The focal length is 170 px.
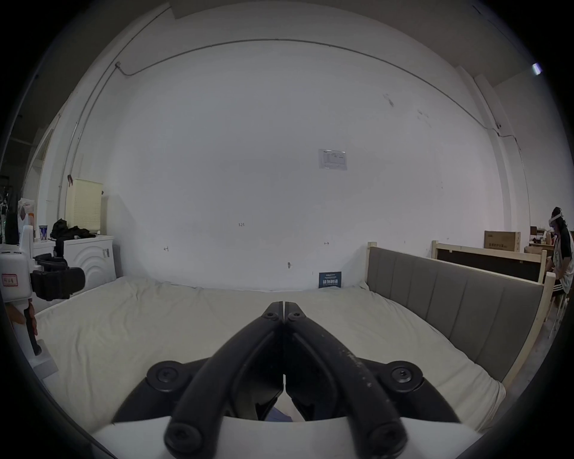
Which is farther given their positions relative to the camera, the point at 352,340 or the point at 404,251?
the point at 404,251

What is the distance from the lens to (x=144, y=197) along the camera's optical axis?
3.644 ft

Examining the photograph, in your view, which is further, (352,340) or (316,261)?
(316,261)

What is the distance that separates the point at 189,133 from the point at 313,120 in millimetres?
1044

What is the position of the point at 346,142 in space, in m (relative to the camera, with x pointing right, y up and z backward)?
(0.480, 0.718, -1.216)

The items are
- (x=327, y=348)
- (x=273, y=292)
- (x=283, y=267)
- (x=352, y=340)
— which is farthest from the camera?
(x=283, y=267)

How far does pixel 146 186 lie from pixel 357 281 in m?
1.941

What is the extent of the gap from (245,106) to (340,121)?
81.0cm

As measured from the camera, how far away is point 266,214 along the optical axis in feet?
3.891

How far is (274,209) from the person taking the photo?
1189 millimetres

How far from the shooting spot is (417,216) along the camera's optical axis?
1.270 meters

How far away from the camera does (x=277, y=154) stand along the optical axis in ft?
3.880

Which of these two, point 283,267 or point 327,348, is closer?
point 327,348

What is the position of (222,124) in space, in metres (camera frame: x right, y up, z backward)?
(-0.523, 0.860, -1.143)

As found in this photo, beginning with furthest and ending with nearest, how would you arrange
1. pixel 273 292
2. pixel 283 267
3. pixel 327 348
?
pixel 283 267, pixel 273 292, pixel 327 348

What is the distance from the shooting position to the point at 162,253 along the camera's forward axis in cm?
112.9

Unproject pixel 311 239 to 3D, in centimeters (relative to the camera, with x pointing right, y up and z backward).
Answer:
(17.5, -6.8, -120.9)

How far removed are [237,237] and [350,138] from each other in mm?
1197

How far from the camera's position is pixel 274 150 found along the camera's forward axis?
118.0cm

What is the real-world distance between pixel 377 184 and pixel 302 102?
36.86 inches

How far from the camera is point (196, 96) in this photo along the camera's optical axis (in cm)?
110.7

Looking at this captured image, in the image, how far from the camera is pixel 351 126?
3.990 feet

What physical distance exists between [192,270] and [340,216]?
120.0cm
